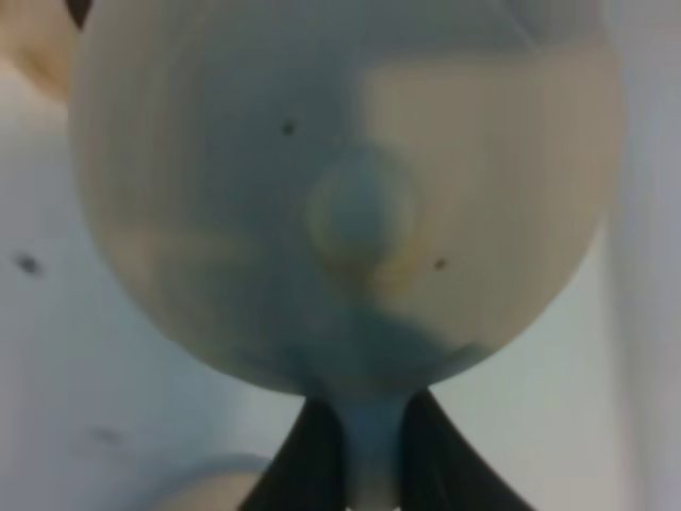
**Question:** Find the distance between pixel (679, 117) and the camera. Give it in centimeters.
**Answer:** Somewhere near 48.6 centimeters.

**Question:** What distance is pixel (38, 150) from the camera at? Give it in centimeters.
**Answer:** It's 21.9 centimeters away.

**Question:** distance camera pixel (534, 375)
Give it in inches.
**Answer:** 16.3 inches from the camera.

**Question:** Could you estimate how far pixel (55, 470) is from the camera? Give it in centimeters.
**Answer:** Roughly 23.8 centimeters.

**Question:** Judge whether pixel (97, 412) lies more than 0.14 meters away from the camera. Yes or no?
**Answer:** yes

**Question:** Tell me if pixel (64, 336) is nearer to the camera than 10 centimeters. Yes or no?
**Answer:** no

